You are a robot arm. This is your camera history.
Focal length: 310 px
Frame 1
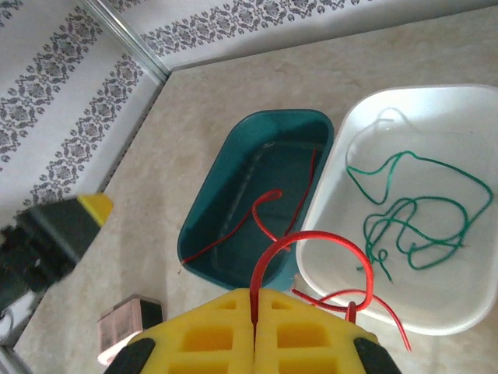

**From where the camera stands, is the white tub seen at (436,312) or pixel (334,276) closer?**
the white tub seen at (436,312)

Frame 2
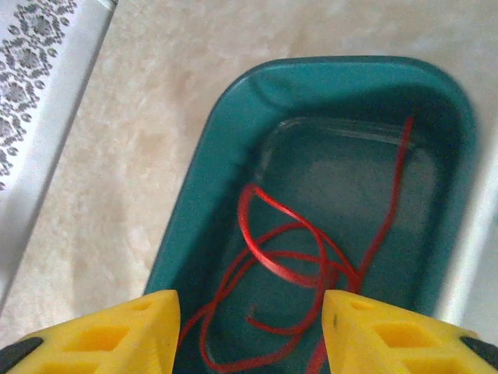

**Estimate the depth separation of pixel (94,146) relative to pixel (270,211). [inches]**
7.4 inches

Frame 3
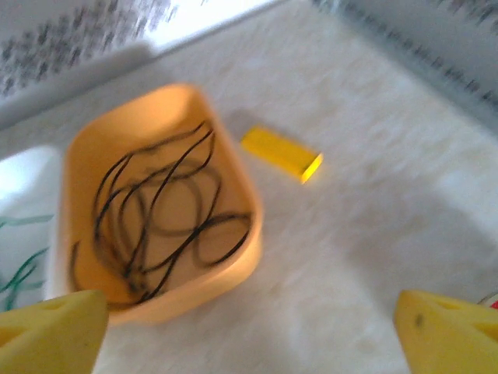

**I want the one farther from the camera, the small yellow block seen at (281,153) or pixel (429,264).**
the small yellow block seen at (281,153)

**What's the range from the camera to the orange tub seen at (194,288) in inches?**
8.3 inches

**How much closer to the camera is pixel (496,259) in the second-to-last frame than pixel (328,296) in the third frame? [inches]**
3.4 inches

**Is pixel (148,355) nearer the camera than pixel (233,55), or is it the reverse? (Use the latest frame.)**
pixel (148,355)

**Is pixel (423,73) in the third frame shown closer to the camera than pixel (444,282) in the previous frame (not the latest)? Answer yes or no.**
no

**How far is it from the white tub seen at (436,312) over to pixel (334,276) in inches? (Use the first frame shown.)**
3.9 inches

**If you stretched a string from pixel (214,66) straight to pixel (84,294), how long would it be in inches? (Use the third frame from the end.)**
21.4 inches

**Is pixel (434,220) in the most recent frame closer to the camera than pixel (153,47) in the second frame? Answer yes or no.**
yes

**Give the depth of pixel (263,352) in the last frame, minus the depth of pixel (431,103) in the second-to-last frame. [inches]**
3.0 inches

